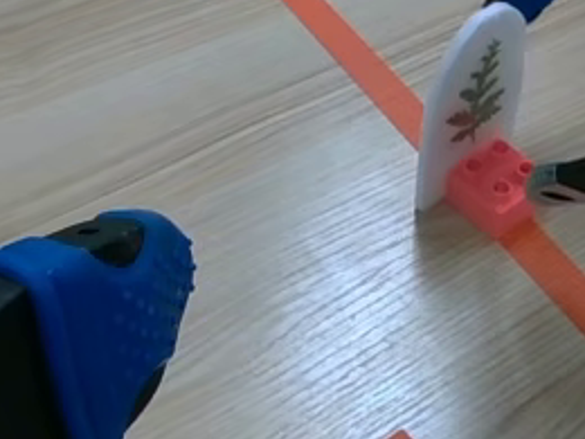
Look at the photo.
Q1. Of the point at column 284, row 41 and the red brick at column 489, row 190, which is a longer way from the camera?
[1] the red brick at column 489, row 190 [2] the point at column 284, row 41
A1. [2] the point at column 284, row 41

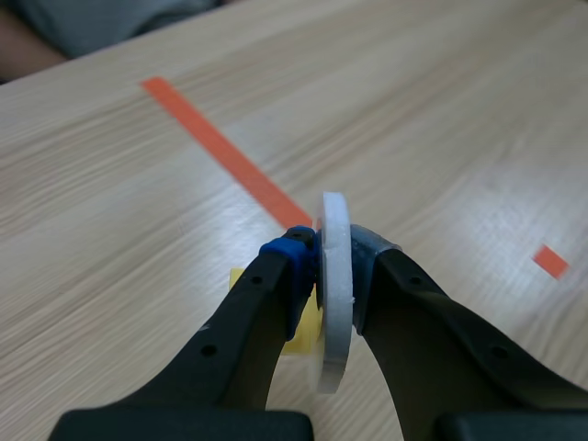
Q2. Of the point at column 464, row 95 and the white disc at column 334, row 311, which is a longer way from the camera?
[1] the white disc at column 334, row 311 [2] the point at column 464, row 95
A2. [2] the point at column 464, row 95

